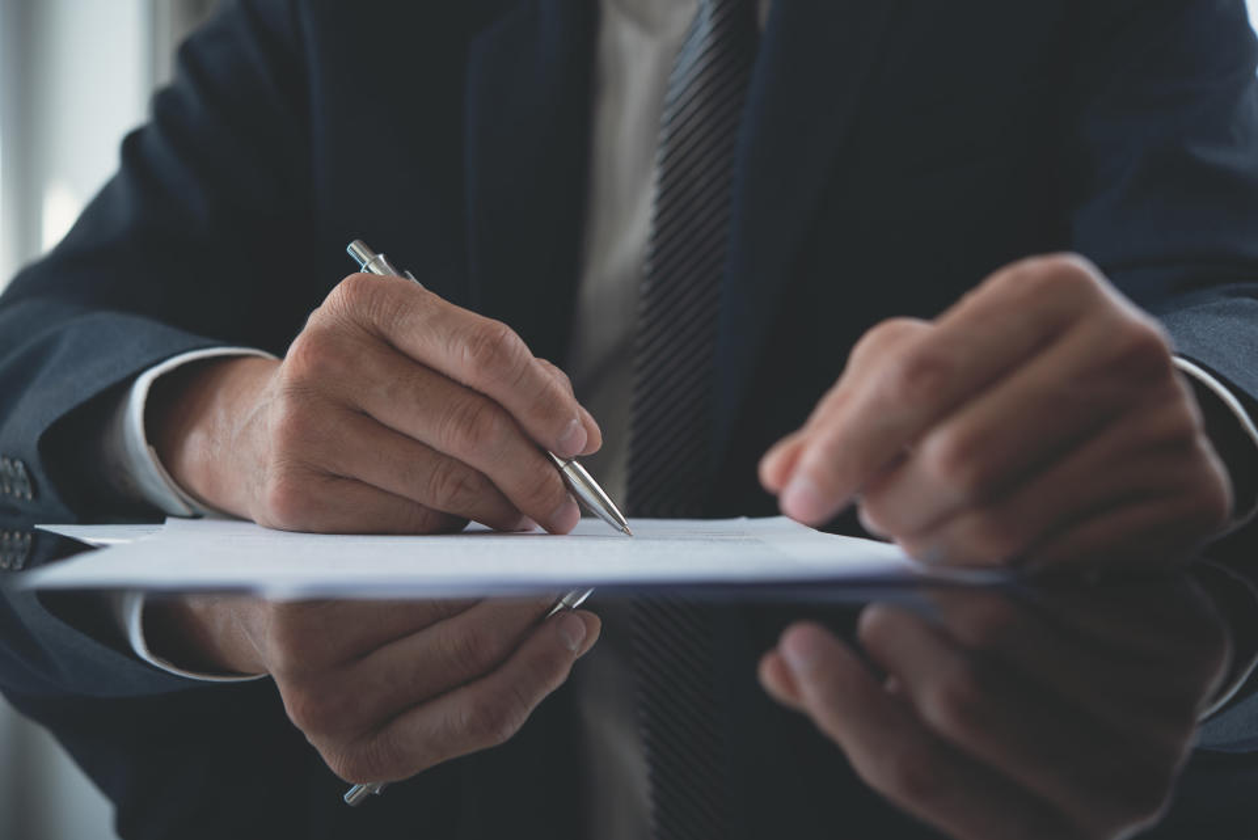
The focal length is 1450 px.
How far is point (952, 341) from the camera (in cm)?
43.0
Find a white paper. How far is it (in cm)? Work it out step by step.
Location: (472, 557)
Endpoints: (20, 583), (904, 557)
Size in pixels = sqrt((904 - 20)**2 + (583 - 557)**2) = 884 px
Real size ~ 27.0 cm
Depth = focal length * real size / size in pixels = 1450 * 27.0 / 884 = 44.3 cm
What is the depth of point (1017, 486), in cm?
44.0
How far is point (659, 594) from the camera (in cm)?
41.7
